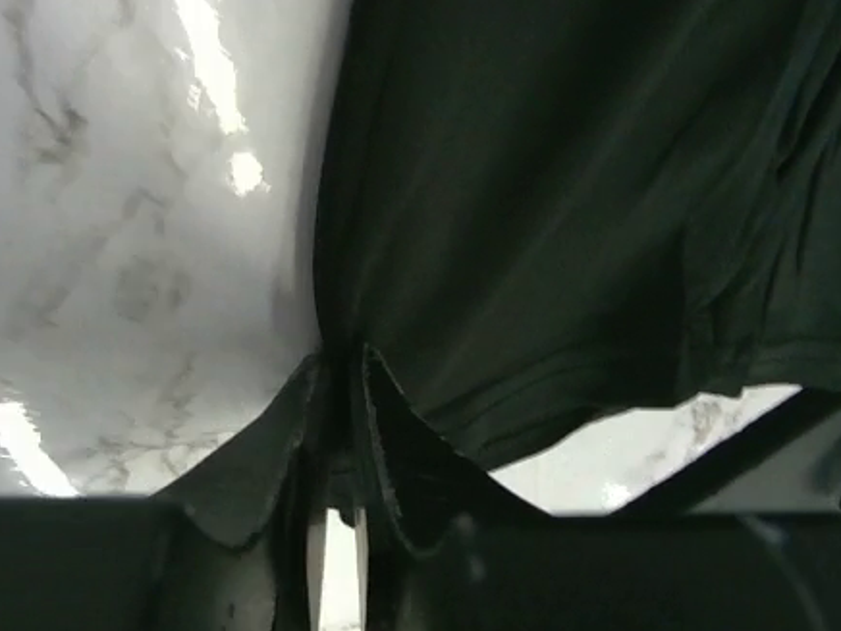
Seen from the wrist camera, the black t-shirt at 639,149 is offset from the fingertips by 6.6 cm right.
Only counting the approach direction, the black t-shirt at 639,149 is forward of the fingertip plane by 4.4 cm.
